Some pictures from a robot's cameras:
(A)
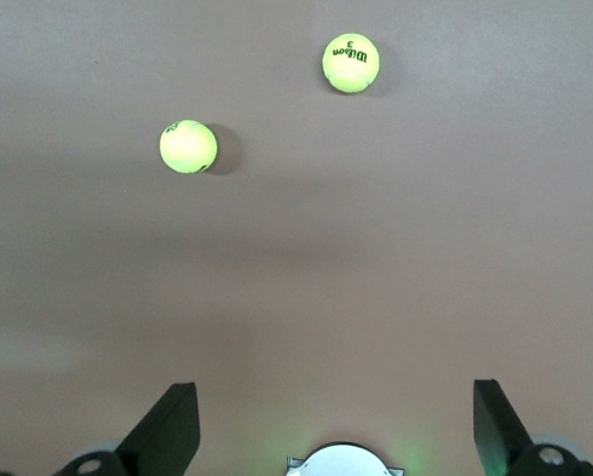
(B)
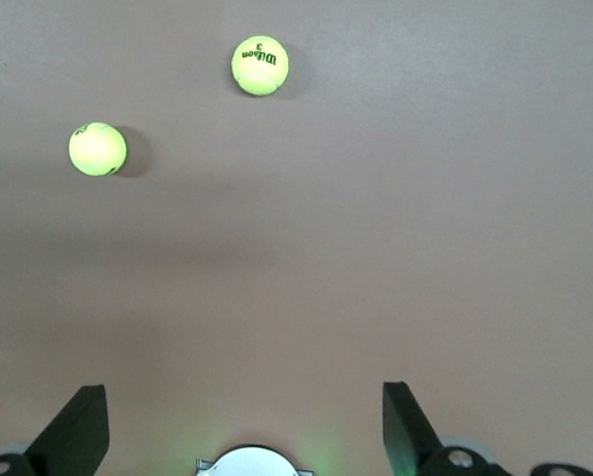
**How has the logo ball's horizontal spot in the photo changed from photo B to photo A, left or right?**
Right

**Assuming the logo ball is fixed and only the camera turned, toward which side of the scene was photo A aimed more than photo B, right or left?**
Left

